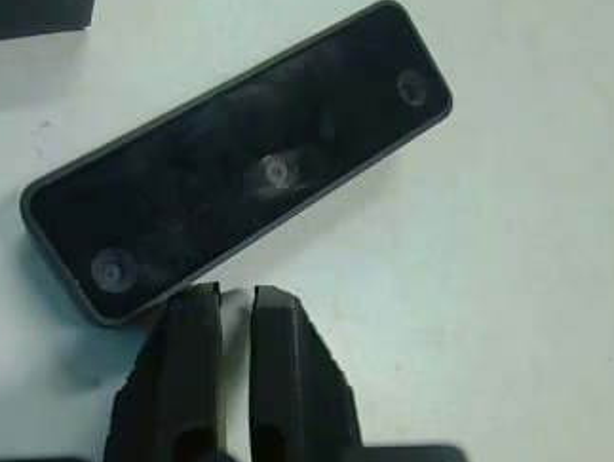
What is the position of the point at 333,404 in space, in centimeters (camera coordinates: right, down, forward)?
(0.4, 2.5, 8.1)

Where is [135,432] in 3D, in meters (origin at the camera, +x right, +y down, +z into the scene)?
(-0.023, 0.027, 0.070)

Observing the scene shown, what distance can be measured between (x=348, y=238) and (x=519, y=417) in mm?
63

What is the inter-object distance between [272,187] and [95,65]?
0.043 metres

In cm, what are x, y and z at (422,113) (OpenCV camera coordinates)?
(2.4, -2.4, 12.9)

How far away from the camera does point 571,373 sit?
0.151 m

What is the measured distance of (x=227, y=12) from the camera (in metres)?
0.130

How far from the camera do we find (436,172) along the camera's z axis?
0.478 feet

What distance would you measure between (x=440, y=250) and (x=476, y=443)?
0.155 feet

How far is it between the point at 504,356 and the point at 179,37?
10.6 cm

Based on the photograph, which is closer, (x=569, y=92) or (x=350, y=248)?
(x=350, y=248)

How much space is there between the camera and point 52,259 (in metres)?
0.090

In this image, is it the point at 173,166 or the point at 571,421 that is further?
the point at 571,421

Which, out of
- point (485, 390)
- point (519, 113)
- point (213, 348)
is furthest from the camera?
point (519, 113)

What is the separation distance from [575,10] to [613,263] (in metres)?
0.070

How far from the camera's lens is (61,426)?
3.75 inches

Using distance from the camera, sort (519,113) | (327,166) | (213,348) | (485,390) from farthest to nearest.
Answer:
(519,113) > (485,390) > (327,166) > (213,348)

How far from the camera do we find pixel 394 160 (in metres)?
0.141

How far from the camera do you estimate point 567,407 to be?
0.487 feet

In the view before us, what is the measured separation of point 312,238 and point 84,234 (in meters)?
0.052

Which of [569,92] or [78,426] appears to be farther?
[569,92]

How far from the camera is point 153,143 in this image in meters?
0.102

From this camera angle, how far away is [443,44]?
154 mm
